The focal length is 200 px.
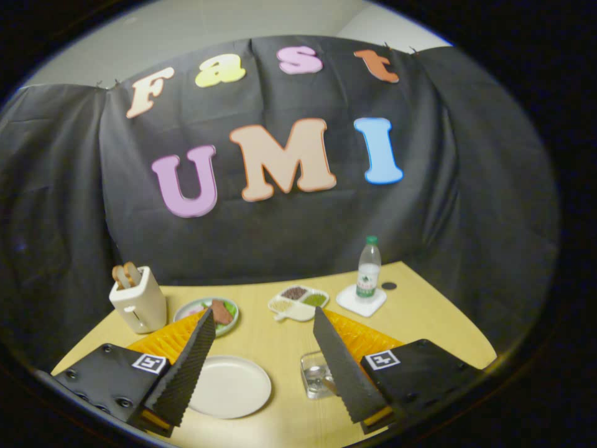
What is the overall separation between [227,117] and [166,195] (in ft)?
1.414

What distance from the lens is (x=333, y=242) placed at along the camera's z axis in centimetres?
80.2

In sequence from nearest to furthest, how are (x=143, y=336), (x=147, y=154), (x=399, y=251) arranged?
1. (x=143, y=336)
2. (x=147, y=154)
3. (x=399, y=251)

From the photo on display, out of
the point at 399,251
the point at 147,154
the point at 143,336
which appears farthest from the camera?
the point at 399,251

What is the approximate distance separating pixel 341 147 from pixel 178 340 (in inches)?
30.93

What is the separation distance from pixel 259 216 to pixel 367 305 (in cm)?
51.6

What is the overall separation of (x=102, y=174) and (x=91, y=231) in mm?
331

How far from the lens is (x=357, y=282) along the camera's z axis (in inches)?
22.10

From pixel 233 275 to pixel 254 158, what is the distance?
0.548 metres

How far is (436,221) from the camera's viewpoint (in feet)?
2.601

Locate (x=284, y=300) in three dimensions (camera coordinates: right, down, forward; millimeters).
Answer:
(-38, 282, 610)

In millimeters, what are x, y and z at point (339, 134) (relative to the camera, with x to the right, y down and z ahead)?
(169, -387, 700)

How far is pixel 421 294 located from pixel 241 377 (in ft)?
1.956

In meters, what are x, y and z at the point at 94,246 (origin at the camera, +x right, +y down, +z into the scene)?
(-0.981, 0.112, 0.609)

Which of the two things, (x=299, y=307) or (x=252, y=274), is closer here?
(x=299, y=307)

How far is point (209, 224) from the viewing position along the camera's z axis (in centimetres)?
73.9

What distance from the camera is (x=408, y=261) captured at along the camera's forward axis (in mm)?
858

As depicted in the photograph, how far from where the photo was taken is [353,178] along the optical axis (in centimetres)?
74.6

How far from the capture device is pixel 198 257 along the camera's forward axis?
2.522 ft

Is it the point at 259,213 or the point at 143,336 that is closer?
the point at 143,336

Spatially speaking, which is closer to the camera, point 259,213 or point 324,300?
point 324,300

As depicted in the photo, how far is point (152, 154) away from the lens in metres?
0.639

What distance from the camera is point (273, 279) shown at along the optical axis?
2.702 ft
